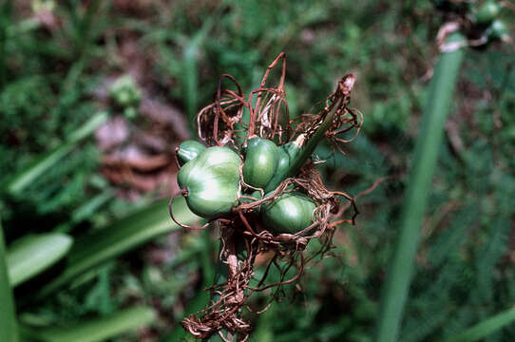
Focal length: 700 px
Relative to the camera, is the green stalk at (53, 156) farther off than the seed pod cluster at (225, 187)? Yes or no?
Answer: yes
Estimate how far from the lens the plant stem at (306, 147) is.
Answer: 34.4 centimeters
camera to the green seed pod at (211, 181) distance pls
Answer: 35.5 centimeters
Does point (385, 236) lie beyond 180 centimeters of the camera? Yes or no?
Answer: no
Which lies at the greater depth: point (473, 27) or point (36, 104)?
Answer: point (36, 104)
